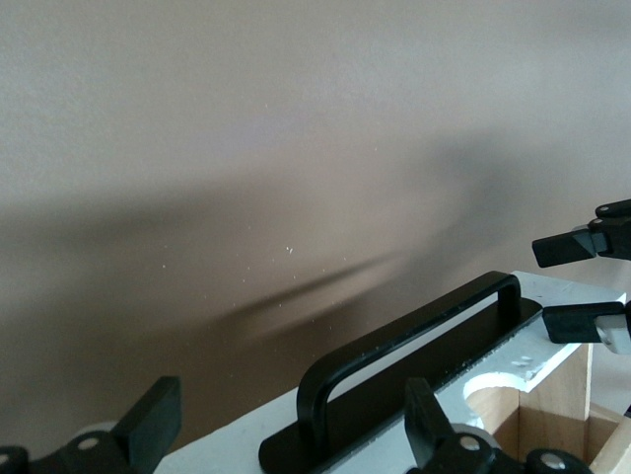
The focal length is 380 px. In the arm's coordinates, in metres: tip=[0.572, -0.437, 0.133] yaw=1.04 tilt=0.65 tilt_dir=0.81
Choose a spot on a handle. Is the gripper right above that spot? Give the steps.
Handle: pixel (367, 350)
Where the gripper would land: (185, 292)
Offset right in the picture ≈ 0.047 m
Offset up in the picture ≈ -0.001 m
Picture right, in the arm's axes = (cos(yaw), sin(yaw)) = (cos(1.04), sin(1.04)) = (0.506, 0.862)
Picture up, in the arm's axes = (-sin(yaw), cos(yaw)) = (-0.862, 0.506)
Move = offset right × picture right + offset up × picture up = 0.047 × (0.506, 0.862) + (-0.001) × (-0.862, 0.506) = (0.025, 0.040) m
New position = tip + move = (0.572, -0.437) + (0.025, 0.040) = (0.597, -0.397) m
Distance to move = √(0.025² + 0.040²) = 0.047 m
Lined up (within 0.02 m)? 0.047 ≥ 0.02, so no
